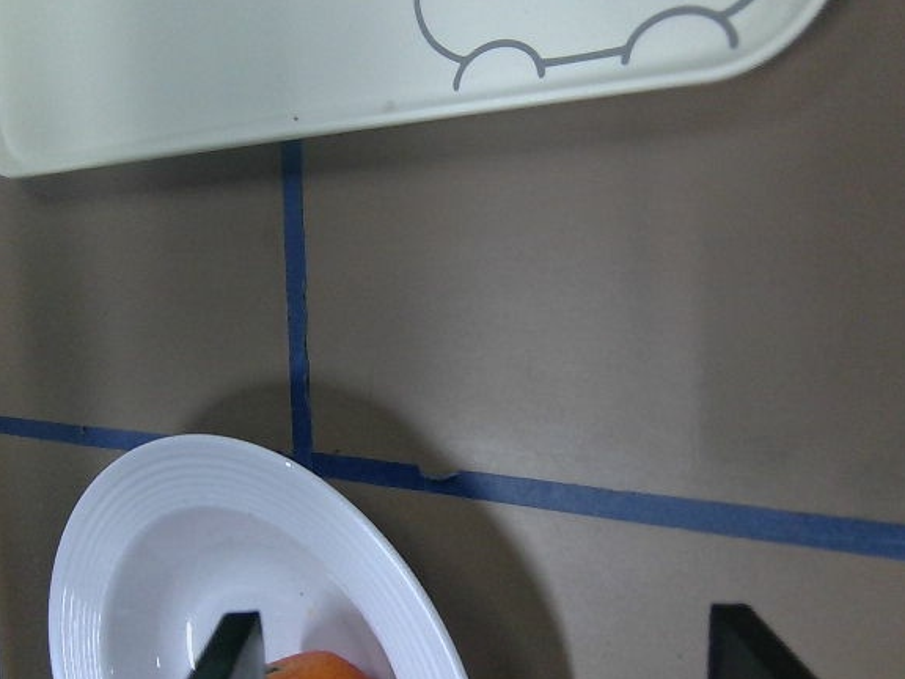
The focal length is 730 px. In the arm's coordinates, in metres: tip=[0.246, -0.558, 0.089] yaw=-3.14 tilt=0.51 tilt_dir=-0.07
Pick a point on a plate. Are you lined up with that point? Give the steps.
Plate: pixel (87, 73)
Where the gripper would land: (597, 526)
Gap right in the image ≈ -0.229 m
Gap up in the image ≈ 0.181 m
Image right, in the arm's axes = (cos(yaw), sin(yaw)) = (cos(-3.14), sin(-3.14)) = (-1.000, -0.002)
Image up, in the arm's axes = (-sin(yaw), cos(yaw)) = (0.002, -1.000)
Move = gap right · image right + gap up · image up = -0.229 · (-1.000, -0.002) + 0.181 · (0.002, -1.000) = (0.229, -0.181) m
Goal = tip + move = (0.246, -0.558) + (0.229, -0.181) = (0.475, -0.739) m
Length of the move = √(0.229² + (-0.181)²) = 0.292 m
Lined up (within 0.02 m)? 0.292 ≥ 0.02, so no
